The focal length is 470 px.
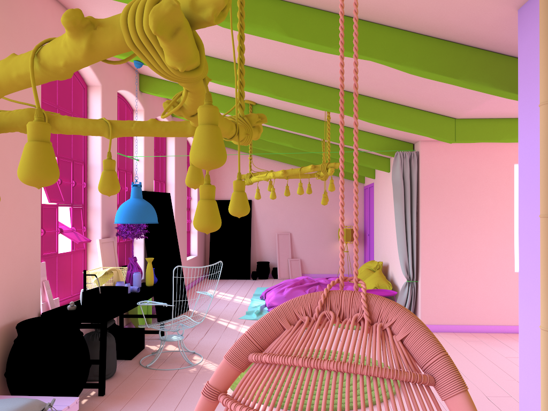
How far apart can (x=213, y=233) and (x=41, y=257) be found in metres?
8.11

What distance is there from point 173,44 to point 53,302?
4.99 metres

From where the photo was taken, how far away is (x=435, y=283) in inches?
286

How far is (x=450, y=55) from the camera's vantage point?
3604mm

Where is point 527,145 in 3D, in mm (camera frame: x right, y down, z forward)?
(1504, -390, 2817)

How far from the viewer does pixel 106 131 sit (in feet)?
7.44

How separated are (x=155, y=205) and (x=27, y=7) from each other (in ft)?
13.7

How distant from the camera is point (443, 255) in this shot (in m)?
7.26

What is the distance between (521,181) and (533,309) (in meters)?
0.77

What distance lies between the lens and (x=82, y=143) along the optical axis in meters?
6.25

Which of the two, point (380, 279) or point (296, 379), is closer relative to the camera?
point (296, 379)

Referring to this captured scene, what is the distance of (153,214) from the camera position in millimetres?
5765

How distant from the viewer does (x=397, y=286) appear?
8883 millimetres

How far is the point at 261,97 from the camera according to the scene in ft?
23.7

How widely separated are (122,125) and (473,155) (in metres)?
6.24

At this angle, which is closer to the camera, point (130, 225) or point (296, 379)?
point (296, 379)

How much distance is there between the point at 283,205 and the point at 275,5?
9847 millimetres

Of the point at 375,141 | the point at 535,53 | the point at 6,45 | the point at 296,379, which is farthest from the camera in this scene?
the point at 375,141

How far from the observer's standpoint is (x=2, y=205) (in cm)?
420

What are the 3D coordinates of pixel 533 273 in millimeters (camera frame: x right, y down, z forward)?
(1500, 360, 2746)

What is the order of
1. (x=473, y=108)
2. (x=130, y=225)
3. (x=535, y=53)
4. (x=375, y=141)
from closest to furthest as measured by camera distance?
(x=535, y=53)
(x=473, y=108)
(x=130, y=225)
(x=375, y=141)

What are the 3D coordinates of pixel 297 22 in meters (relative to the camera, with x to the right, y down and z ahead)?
(0.18, -1.46, 3.66)
